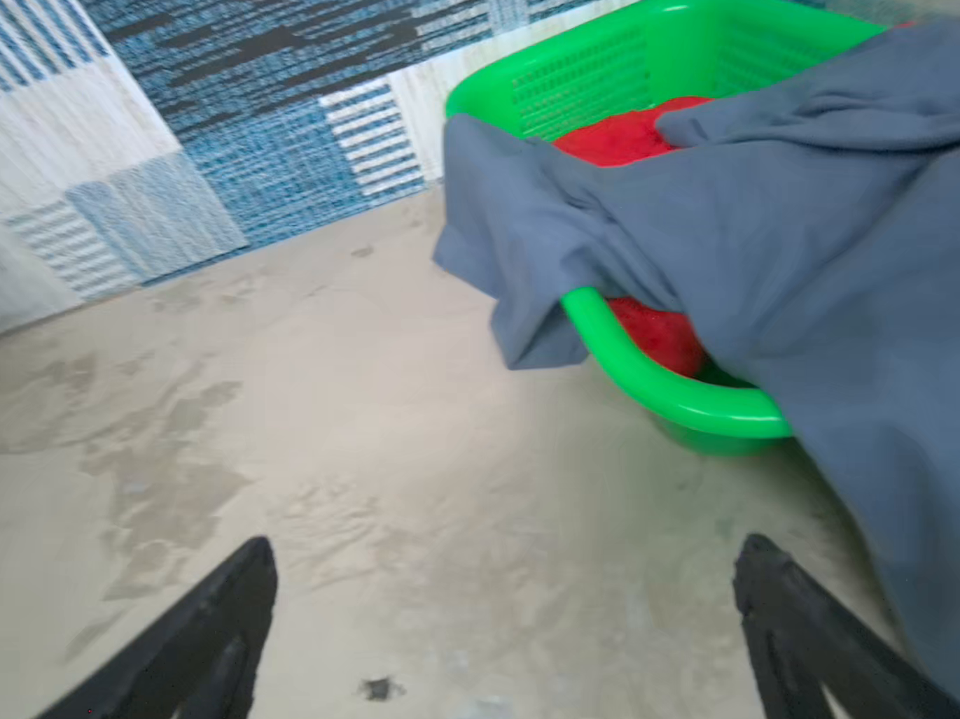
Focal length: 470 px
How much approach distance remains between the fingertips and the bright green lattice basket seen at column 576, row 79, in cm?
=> 41.8 centimeters.
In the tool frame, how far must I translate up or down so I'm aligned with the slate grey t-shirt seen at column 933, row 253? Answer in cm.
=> Up: 3.2 centimeters.
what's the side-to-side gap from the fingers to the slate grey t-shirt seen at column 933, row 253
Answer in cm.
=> Right: 14.4 centimeters.
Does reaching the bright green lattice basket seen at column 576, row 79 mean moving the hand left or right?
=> Right.
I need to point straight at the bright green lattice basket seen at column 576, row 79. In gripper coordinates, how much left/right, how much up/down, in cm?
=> Right: 7.1 centimeters; up: 6.6 centimeters.
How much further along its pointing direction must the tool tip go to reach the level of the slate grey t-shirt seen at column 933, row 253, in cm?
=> 8.4 centimeters.
